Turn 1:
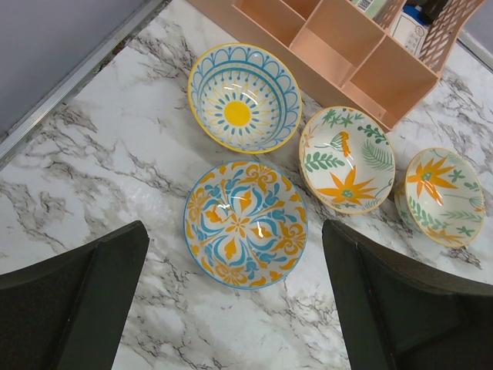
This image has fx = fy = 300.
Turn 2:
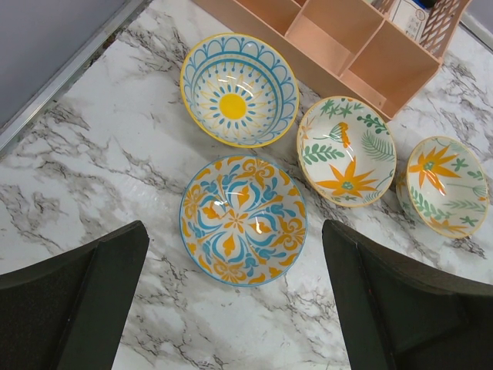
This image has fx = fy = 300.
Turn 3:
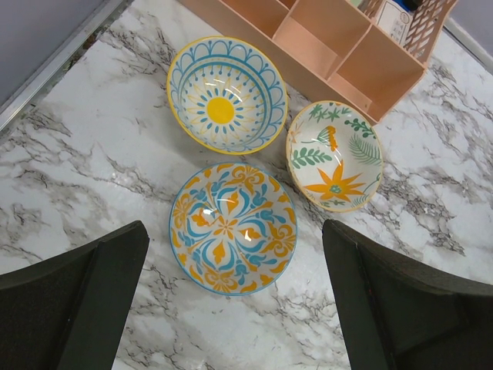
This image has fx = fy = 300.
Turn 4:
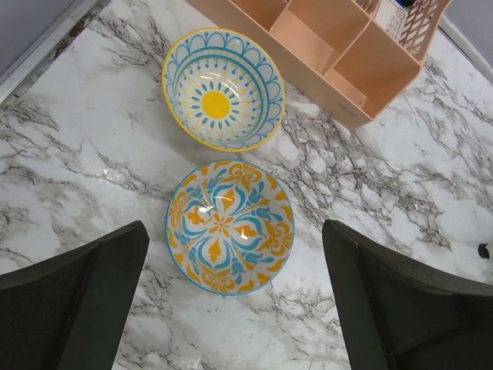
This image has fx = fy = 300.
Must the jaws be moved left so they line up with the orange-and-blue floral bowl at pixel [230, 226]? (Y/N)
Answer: Y.
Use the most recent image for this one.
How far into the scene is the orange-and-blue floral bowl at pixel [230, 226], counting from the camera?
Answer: 315 mm.
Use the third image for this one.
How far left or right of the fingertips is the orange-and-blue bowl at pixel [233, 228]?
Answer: 8 mm left.
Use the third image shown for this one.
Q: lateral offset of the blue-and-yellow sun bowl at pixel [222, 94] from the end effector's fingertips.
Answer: 21 mm left.
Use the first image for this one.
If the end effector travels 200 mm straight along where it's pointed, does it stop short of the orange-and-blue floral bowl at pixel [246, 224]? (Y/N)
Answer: N.
